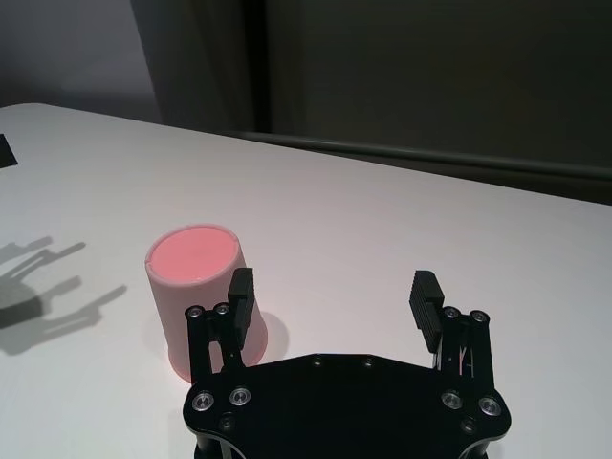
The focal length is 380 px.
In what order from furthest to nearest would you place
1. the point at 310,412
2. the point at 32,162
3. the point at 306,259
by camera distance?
the point at 32,162 → the point at 306,259 → the point at 310,412

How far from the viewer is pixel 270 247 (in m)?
0.342

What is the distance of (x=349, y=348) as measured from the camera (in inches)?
10.16

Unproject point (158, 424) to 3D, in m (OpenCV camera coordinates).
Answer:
(-0.088, 0.112, 0.220)

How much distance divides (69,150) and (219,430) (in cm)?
53.1

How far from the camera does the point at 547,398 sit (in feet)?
0.748

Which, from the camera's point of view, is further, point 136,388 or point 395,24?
point 395,24

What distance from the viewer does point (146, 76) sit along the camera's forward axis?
1.967 ft

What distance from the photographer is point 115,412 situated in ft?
0.741

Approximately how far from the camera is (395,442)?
0.302ft

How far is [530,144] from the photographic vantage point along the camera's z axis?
2.792 ft

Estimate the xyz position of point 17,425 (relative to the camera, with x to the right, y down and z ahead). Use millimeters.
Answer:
(-172, 113, 221)

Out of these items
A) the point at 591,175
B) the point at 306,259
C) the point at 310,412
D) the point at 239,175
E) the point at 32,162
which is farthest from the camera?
the point at 591,175

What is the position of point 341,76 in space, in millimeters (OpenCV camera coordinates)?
(78, -364, 871)

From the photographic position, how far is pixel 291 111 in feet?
3.172

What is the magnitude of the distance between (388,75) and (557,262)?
0.645 m

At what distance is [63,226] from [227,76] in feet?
1.946

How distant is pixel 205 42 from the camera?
29.12 inches

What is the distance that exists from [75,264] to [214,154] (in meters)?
0.220

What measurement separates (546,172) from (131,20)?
0.750m

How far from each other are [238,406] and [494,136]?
92.1 cm

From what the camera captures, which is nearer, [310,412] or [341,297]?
[310,412]

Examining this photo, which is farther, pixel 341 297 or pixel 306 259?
pixel 306 259
